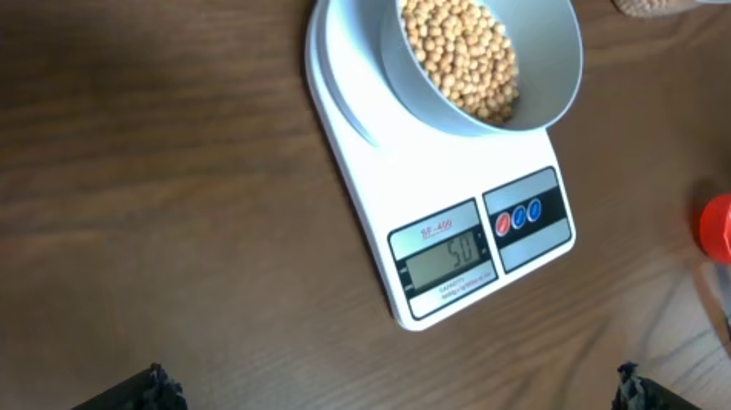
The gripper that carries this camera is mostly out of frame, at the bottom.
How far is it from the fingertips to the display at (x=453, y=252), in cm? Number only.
21.8

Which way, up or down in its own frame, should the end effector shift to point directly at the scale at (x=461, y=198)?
down

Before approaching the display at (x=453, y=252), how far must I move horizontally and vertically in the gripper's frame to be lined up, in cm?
right by 3.2; down by 7.8

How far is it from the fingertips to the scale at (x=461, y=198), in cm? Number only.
22.8

